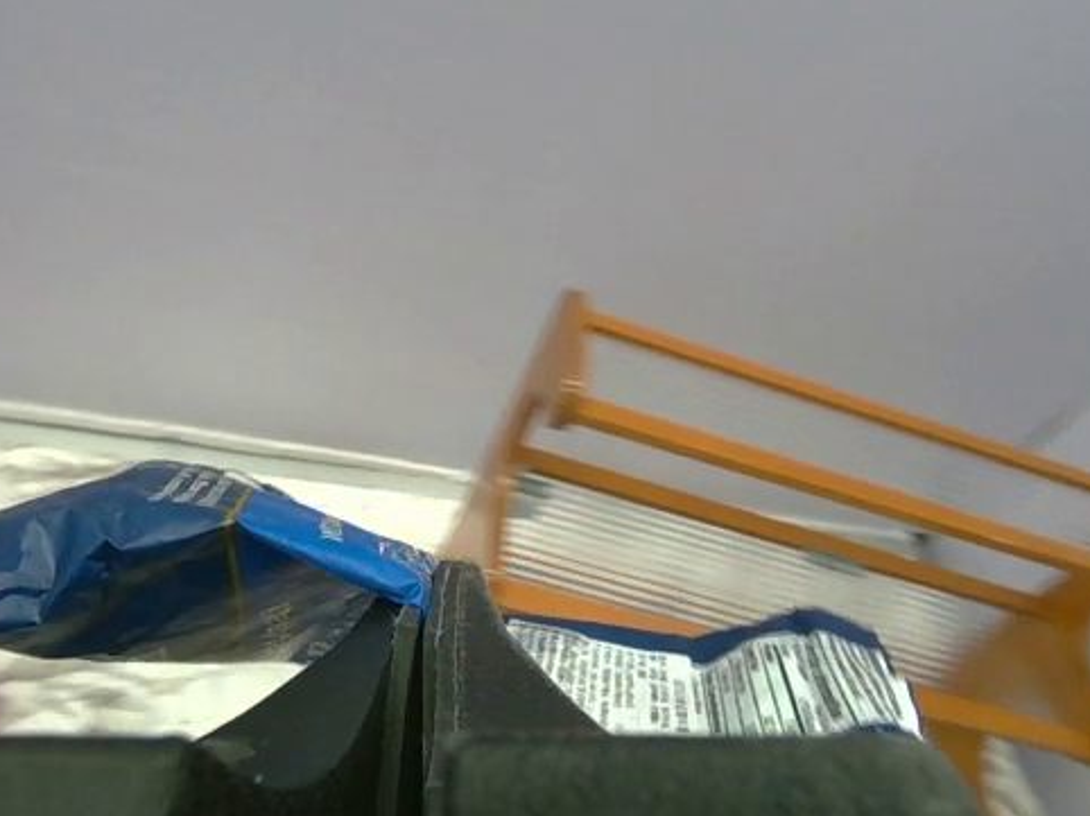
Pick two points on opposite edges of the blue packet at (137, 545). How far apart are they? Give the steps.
Physical size ≈ 3.2 cm
Edge pixels: (137, 658), (138, 464)
Size in the image = √((138 - 137)² + (658 - 464)²) = 194 px
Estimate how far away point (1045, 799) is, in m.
0.820
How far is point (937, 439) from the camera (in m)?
0.606
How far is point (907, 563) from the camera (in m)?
0.713
